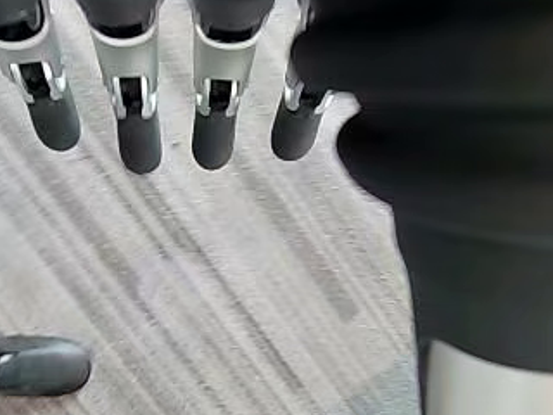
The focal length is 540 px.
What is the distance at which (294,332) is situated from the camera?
68.4 cm

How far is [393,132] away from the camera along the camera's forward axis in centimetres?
6.9

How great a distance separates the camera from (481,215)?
0.064 meters

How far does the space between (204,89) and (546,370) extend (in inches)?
4.79

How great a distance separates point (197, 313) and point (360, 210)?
0.255 m

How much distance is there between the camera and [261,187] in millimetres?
688

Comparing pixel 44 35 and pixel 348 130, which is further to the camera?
pixel 44 35

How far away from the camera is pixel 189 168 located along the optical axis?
657mm

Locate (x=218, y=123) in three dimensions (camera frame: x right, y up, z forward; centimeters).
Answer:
(-1.9, 2.7, 17.7)

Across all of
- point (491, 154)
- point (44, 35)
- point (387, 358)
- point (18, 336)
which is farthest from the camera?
point (387, 358)

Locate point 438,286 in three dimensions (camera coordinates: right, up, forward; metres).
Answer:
(0.021, -0.011, 0.075)

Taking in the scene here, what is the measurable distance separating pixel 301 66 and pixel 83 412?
617 millimetres

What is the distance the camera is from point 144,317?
0.621m

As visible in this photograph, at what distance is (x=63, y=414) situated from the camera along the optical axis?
0.578 metres

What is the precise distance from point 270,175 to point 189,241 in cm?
13.4

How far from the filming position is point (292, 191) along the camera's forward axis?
2.305 feet

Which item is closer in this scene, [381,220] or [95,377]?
[95,377]

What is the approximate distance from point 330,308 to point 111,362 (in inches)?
11.30

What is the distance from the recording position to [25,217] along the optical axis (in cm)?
58.6

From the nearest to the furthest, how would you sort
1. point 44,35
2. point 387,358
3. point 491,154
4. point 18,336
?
point 491,154
point 44,35
point 18,336
point 387,358

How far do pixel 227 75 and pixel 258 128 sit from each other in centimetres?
54.0

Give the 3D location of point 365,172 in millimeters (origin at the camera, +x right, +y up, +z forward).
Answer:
(11, 4, 73)

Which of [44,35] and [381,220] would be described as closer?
[44,35]
